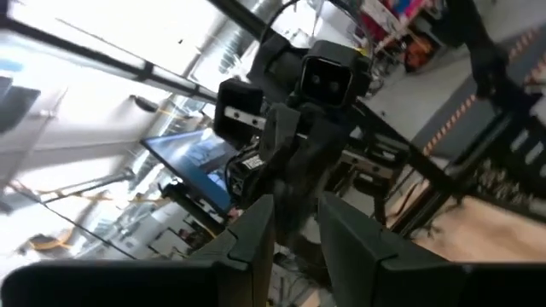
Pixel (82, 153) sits 362 cm from the camera.
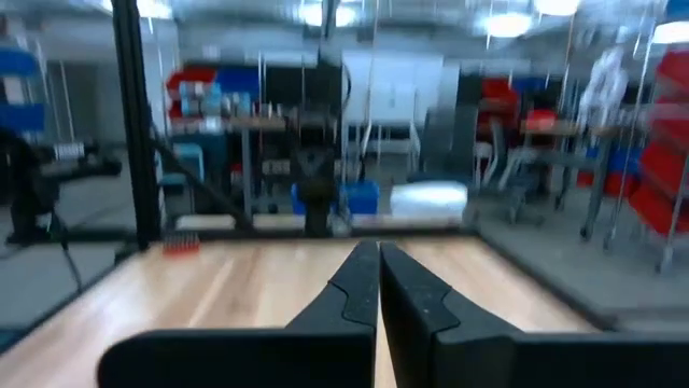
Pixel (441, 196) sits 190 cm from the camera.
